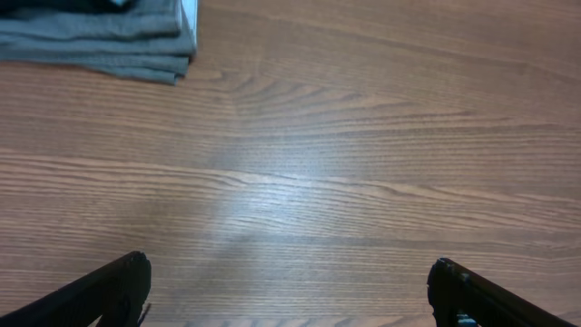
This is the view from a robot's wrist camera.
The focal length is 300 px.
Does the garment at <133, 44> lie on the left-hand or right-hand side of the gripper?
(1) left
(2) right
1
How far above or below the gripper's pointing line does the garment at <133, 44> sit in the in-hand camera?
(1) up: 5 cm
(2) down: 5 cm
1
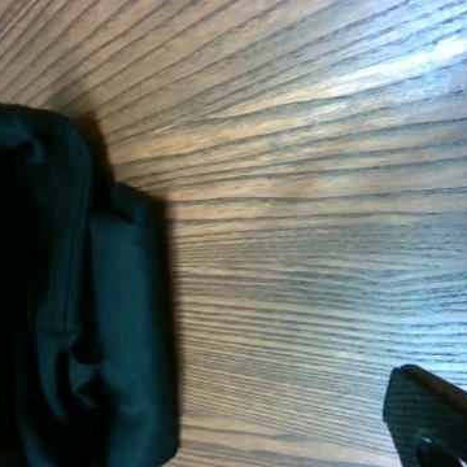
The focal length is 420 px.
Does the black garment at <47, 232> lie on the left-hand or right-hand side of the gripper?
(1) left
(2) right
1
